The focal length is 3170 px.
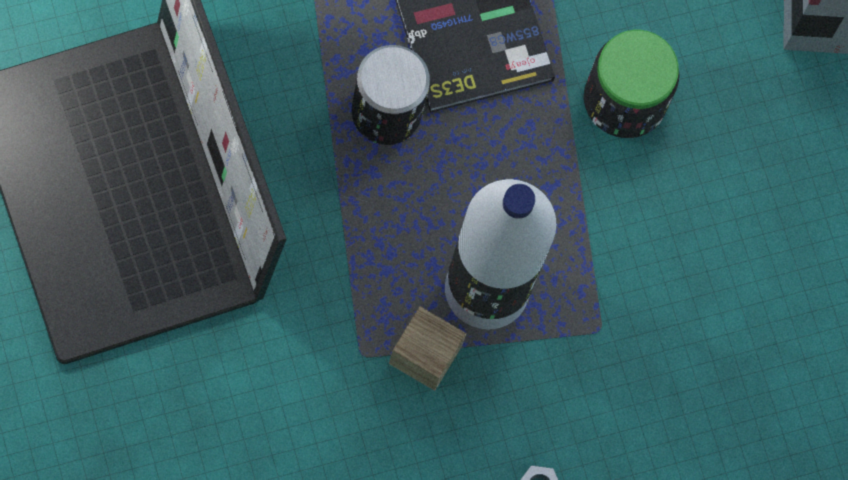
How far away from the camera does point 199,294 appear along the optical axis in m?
3.247

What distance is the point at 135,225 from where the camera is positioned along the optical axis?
3.262 meters

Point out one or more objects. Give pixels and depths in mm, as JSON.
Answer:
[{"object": "block", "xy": [427, 348], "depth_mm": 3204}, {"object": "laptop", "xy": [134, 185], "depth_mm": 3274}]

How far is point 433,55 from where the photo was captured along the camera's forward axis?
333.8cm

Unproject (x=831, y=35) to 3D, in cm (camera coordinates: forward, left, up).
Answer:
(334.2, -42.9, 21.5)

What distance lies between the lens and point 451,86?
333.0cm

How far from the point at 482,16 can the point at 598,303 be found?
0.331m

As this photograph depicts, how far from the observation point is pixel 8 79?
329.7cm

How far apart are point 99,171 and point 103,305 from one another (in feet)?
0.470

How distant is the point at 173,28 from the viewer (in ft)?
10.685

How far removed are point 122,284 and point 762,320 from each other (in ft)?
2.178

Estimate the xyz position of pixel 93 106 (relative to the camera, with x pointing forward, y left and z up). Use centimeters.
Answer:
(329.5, 34.3, 13.9)

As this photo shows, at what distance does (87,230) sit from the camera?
3.257m

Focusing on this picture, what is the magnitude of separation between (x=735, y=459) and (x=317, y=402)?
17.04 inches

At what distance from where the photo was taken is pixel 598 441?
10.660 feet
